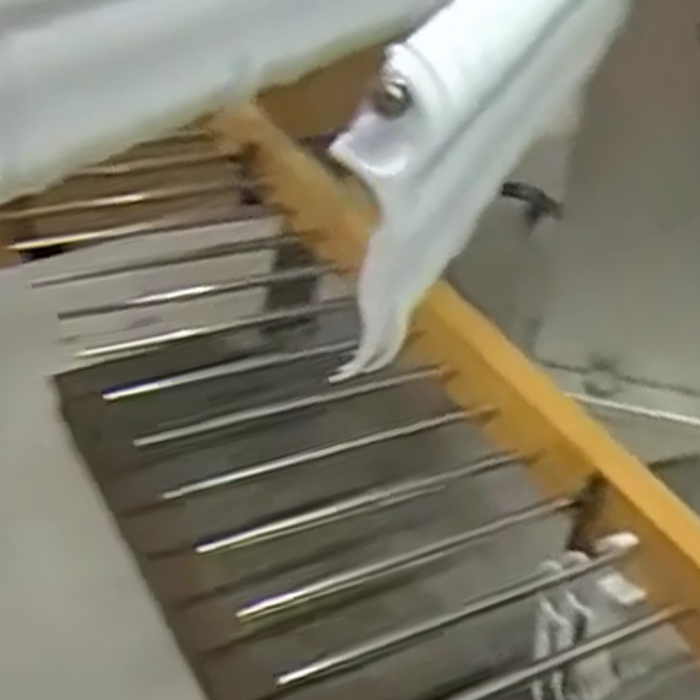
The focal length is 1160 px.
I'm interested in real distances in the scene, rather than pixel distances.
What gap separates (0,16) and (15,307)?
1.374 ft

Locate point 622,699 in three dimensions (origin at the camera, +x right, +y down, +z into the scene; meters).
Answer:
(0.115, 0.146, 0.480)

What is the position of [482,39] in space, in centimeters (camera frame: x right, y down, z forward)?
(2.7, -6.4, 23.8)

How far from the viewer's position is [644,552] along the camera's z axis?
1.314ft

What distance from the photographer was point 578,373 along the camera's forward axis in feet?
2.101

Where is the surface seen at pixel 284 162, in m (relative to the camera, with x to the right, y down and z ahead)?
(-0.033, -0.096, 0.597)

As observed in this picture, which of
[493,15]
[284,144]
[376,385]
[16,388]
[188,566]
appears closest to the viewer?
[493,15]

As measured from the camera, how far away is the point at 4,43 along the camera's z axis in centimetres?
28.4

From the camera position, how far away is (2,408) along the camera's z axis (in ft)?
2.130

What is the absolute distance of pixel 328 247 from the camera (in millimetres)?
544

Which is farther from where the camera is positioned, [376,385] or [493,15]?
[376,385]

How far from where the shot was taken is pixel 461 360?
47.5 centimetres

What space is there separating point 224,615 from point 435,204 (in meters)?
0.308

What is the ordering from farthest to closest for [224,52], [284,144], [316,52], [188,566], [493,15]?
1. [284,144]
2. [188,566]
3. [316,52]
4. [224,52]
5. [493,15]

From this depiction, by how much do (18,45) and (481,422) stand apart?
0.778ft

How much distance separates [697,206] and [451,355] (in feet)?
0.582

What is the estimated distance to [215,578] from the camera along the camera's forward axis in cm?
50.5

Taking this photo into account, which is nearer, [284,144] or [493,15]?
[493,15]

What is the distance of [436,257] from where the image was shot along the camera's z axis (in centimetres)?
25.4

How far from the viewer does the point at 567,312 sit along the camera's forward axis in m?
0.664

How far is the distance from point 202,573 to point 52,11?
288 mm

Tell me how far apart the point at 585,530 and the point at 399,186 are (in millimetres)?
218

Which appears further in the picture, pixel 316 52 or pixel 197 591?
pixel 197 591
